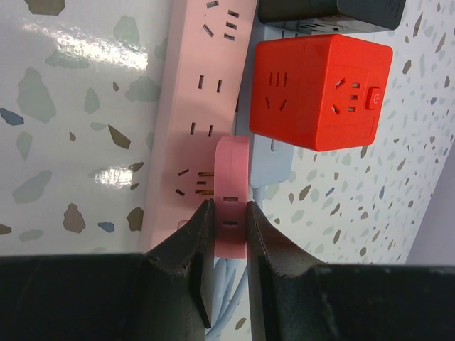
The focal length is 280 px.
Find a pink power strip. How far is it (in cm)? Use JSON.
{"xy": [210, 31], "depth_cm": 15.7}
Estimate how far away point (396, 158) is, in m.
0.399
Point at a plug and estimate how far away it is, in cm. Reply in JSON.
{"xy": [308, 17], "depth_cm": 14.4}
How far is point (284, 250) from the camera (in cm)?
8.3
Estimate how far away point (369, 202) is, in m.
0.395
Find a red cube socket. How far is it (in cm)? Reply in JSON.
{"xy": [320, 85], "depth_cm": 14.0}
